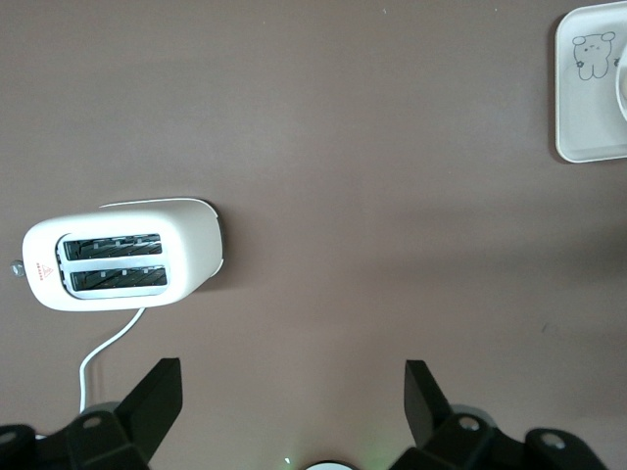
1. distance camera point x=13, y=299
It's roughly 66.7 cm from the lens.
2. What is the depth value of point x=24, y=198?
Roughly 63.4 cm from the viewpoint.
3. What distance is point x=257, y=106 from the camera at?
59.4 cm, roughly.
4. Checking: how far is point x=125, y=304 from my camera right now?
49.7 cm or so.
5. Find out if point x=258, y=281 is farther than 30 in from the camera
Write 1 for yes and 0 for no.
0
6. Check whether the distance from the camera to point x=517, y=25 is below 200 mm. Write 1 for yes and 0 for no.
0
